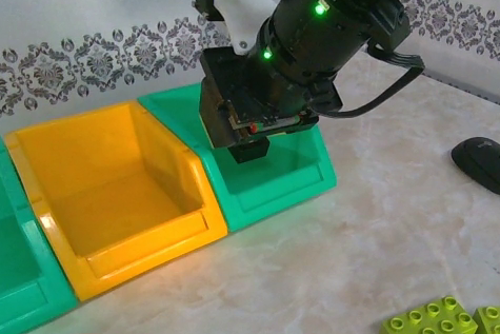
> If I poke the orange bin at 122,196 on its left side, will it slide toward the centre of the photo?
Yes
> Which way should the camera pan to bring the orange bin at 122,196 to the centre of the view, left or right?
Left
